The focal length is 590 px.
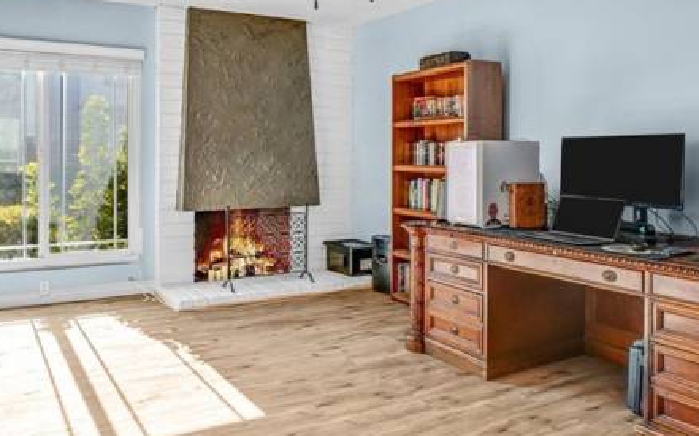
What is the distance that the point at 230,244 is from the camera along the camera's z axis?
17.4 ft

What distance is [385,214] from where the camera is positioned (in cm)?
556

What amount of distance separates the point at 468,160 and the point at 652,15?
1274mm

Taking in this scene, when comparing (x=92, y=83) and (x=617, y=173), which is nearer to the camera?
(x=617, y=173)

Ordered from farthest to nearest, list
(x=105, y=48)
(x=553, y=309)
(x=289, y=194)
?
(x=289, y=194) → (x=105, y=48) → (x=553, y=309)

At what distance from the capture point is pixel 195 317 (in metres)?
4.42

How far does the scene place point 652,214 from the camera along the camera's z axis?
3662 mm

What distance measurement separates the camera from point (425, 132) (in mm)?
5061

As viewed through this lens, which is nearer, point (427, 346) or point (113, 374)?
point (113, 374)

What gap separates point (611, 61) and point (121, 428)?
11.1ft

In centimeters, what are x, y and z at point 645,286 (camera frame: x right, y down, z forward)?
(121, 27, 277)

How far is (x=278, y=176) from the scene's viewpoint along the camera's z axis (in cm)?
540

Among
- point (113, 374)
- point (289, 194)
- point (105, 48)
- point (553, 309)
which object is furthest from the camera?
point (289, 194)

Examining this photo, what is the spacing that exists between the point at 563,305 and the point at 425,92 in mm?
1981

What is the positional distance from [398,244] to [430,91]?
1.30m

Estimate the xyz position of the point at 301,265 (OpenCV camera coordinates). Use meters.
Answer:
(-0.48, 0.44, 5.72)

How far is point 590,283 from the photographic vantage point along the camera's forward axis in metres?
2.97

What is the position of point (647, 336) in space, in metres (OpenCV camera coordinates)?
(1.22, 0.48, 2.78)

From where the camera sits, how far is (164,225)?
4922 millimetres

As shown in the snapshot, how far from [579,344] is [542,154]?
3.98ft

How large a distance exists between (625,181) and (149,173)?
354 centimetres

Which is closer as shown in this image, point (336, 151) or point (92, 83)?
point (92, 83)

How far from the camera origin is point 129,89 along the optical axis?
479 cm
